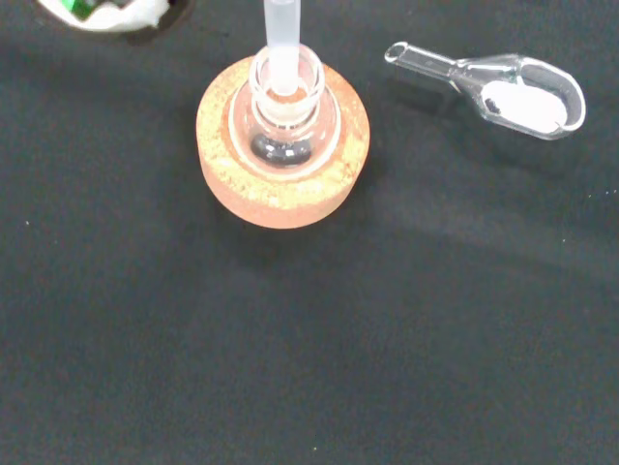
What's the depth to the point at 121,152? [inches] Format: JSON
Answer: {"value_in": 11.1}
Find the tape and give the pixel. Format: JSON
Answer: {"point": null}
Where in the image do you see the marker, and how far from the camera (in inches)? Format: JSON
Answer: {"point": null, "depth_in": null}
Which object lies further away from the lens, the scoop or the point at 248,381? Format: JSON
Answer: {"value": "scoop"}
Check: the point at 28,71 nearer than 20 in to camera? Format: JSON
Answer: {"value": true}
